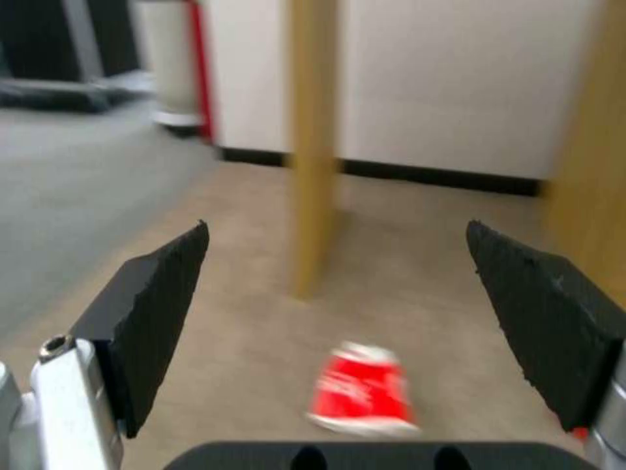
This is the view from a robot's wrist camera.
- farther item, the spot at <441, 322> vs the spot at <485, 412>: the spot at <441, 322>
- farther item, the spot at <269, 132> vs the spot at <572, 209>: the spot at <269, 132>
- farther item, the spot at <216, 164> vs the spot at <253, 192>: the spot at <216, 164>
